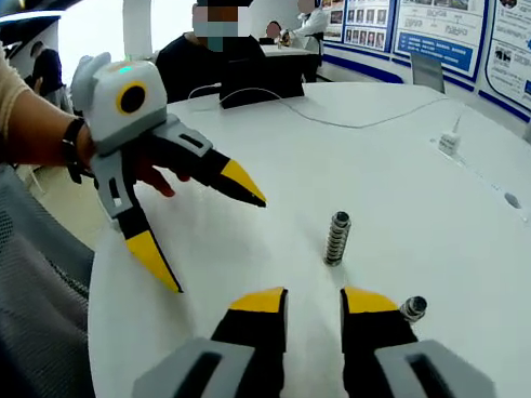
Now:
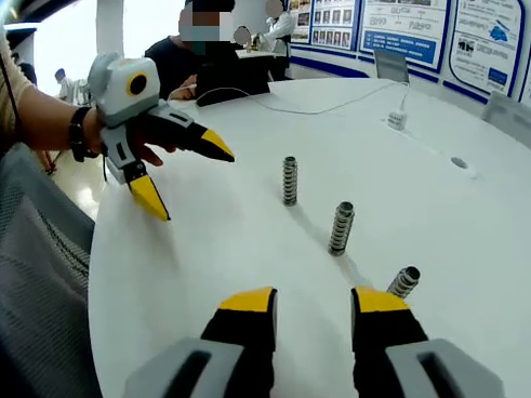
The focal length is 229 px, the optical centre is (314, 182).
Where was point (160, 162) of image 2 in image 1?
[171, 192]
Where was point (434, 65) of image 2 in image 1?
[470, 73]
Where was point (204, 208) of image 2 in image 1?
[224, 259]
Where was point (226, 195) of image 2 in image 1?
[251, 242]
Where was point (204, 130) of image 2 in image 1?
[226, 161]
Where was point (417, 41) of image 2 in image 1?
[454, 47]
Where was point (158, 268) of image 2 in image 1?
[167, 336]
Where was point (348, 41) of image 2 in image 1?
[382, 42]
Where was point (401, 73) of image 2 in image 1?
[437, 79]
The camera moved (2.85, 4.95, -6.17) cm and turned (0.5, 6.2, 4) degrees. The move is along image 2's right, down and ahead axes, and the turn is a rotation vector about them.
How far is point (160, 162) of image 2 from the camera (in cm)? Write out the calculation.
Match in image 1: (171, 192)
Lens distortion: too large to triangulate
Depth ≈ 25.9 cm
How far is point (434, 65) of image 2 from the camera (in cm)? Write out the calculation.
Match in image 1: (470, 73)
Lens distortion: too large to triangulate
Depth ≈ 182.0 cm
